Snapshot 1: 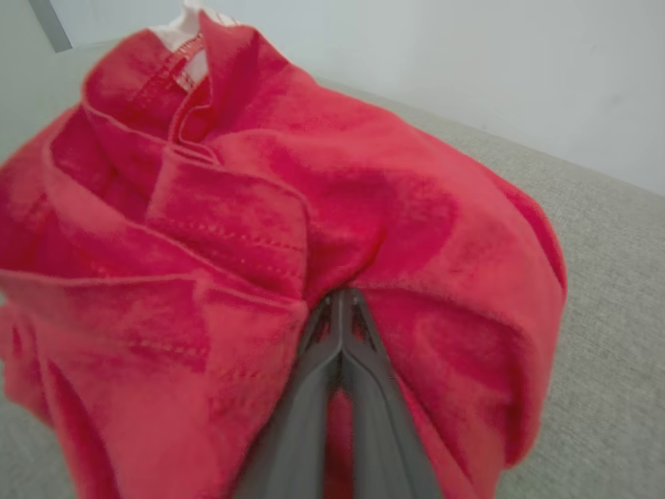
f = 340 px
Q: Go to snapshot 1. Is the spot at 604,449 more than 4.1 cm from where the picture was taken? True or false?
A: True
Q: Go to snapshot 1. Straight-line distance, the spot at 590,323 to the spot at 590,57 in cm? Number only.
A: 28.9
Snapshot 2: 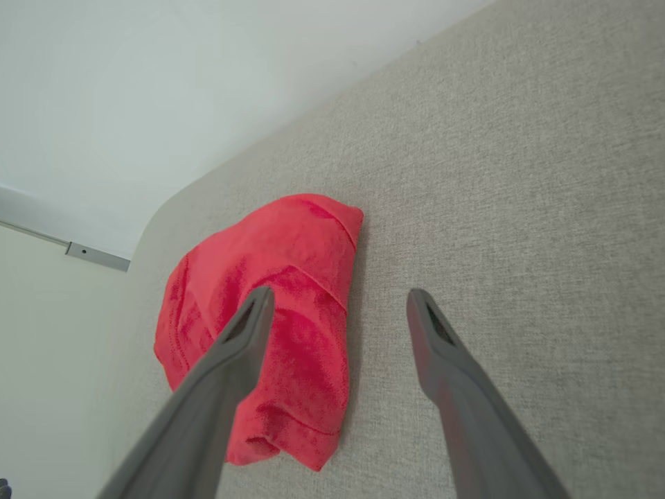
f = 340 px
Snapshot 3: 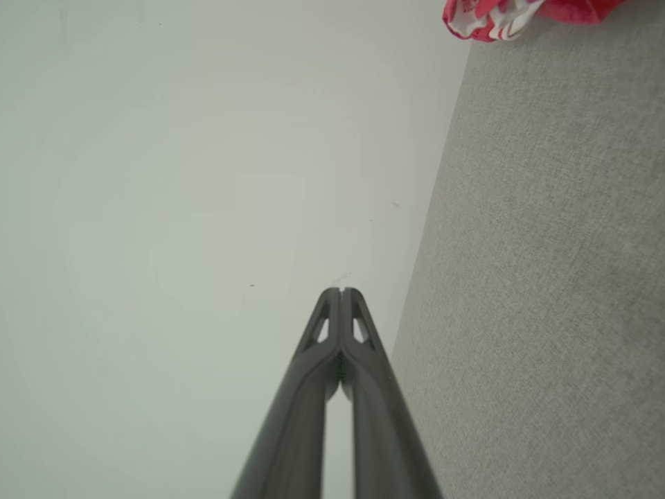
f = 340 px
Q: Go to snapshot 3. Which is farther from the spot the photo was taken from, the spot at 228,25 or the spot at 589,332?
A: spot at 228,25
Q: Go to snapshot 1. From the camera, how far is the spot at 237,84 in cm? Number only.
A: 11.8
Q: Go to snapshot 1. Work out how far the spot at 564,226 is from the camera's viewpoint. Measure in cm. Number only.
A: 16.9
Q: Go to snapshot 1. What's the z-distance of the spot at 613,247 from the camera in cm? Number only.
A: 16.0
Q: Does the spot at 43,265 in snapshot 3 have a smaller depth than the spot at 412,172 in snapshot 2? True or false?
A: False
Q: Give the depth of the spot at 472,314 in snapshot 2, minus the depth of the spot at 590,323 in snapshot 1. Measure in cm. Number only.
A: 2.5
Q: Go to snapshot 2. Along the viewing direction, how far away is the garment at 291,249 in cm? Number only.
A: 19.4
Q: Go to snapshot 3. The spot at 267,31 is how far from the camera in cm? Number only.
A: 40.8
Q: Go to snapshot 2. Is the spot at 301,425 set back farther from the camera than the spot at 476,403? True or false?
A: True
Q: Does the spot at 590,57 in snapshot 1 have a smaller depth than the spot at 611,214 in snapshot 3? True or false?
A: False
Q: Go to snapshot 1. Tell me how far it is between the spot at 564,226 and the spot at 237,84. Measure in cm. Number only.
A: 16.6
